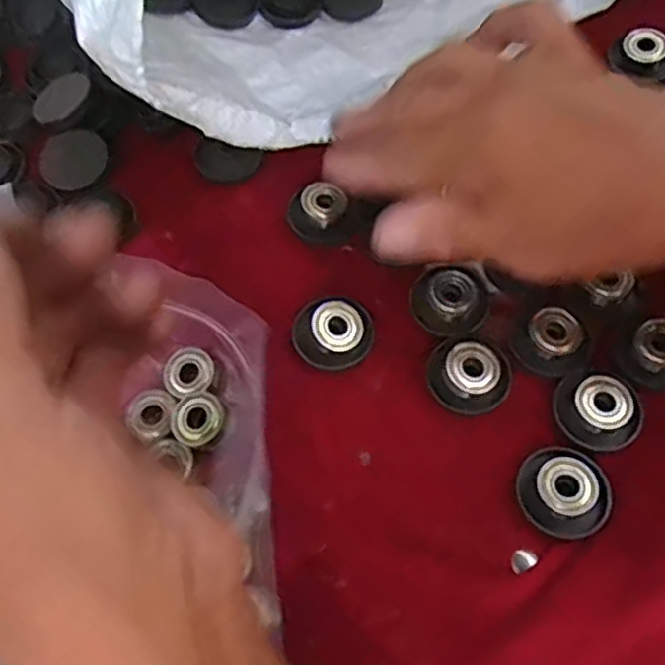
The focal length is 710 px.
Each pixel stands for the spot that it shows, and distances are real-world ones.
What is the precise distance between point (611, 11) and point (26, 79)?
0.304 m

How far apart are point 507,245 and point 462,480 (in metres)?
0.091

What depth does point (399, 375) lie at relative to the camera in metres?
0.290

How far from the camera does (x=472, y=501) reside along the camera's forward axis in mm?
265

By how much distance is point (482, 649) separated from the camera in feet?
0.800

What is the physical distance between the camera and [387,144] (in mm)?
273

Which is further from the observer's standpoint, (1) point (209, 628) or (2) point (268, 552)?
(2) point (268, 552)

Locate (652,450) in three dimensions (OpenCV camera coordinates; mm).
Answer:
(120, 44, 266)

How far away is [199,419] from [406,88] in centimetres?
15.2

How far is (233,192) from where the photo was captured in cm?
33.5

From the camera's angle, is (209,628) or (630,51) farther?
(630,51)

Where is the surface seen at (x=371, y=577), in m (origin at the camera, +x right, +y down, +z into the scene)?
(0.014, 0.089, 0.256)

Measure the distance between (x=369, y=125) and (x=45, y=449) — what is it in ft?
0.632

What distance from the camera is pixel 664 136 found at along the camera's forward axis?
0.217 m

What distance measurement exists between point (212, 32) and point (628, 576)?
31.1cm

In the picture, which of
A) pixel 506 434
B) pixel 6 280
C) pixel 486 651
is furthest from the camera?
pixel 506 434

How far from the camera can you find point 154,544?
150mm

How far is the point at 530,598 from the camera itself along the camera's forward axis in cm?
24.8

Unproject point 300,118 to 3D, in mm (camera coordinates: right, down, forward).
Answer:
(-15, -100, 332)

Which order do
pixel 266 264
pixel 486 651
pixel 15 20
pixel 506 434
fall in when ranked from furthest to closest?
pixel 15 20 → pixel 266 264 → pixel 506 434 → pixel 486 651

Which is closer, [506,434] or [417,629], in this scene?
[417,629]

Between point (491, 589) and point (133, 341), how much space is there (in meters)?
0.151

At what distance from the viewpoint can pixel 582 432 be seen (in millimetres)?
270
